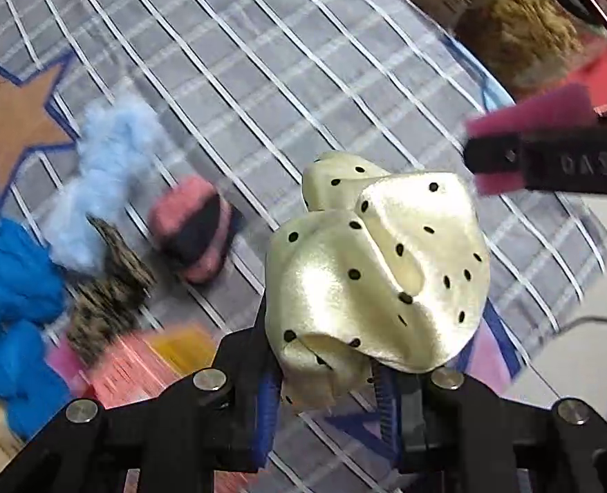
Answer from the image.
How far are the spot at pixel (x=238, y=221) and the spot at pixel (x=201, y=144) from each other, in centimeters? Leave out the unit.

7.1

Give an estimate of the distance between the spot at pixel (x=279, y=132) and the spot at pixel (x=237, y=258). In centimeters, please. Leave out the unit.

10.2

Give me the depth of the spot at pixel (x=289, y=166). In centimeters, please. Leave out the unit.

31.6

How far would I have to move to get from the spot at pixel (x=442, y=41) to the spot at pixel (x=236, y=168) in a straight line, in centimeters? Leave out the unit.

21.4

What depth would a depth sensor at the camera report for the spot at pixel (x=236, y=168), in centimeters? Leave out the unit.

31.3

